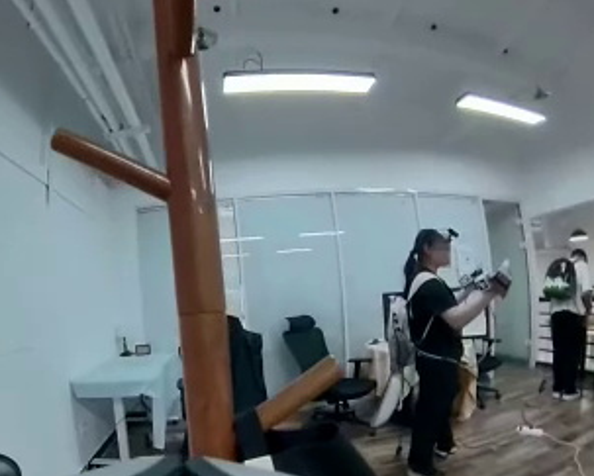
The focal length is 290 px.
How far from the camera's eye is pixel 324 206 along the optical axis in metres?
3.340

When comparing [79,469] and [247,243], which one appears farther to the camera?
[247,243]

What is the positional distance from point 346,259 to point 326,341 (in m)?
0.885

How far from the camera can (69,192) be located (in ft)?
5.786

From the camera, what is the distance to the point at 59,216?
5.168 feet

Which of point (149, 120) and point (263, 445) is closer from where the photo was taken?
point (263, 445)

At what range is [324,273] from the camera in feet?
10.484

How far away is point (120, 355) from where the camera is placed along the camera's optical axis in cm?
228.9

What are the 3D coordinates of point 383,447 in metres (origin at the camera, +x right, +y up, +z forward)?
(0.784, -1.549, 2.037)

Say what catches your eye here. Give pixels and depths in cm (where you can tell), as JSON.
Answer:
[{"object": "low slanted peg", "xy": [310, 388]}, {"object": "person", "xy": [432, 337], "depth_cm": 169.1}]

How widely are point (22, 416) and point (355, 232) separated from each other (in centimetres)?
331.1

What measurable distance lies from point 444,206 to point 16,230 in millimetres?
4189

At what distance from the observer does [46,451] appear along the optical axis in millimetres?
917

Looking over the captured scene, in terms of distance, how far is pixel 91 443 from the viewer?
4.638 feet

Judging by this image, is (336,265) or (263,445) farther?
(336,265)

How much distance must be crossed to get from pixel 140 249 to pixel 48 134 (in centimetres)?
148.8

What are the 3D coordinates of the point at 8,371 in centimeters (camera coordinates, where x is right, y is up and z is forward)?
(-129.1, -57.3, 82.4)

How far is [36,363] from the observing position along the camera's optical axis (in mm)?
1050
